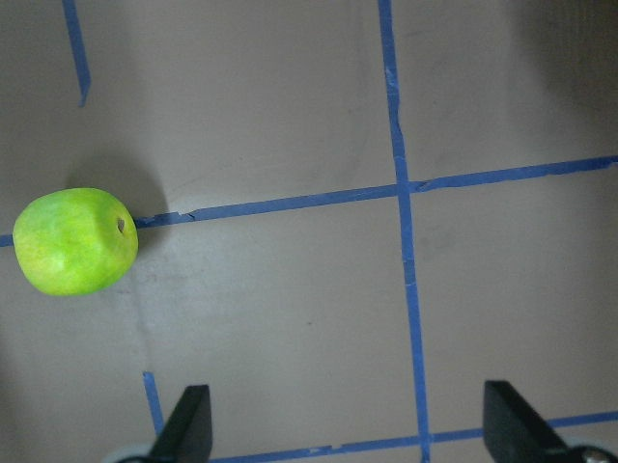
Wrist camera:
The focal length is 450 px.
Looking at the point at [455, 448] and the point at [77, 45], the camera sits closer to the point at [77, 45].
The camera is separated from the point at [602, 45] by 0.352 m.
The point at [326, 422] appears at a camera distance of 0.422 m.
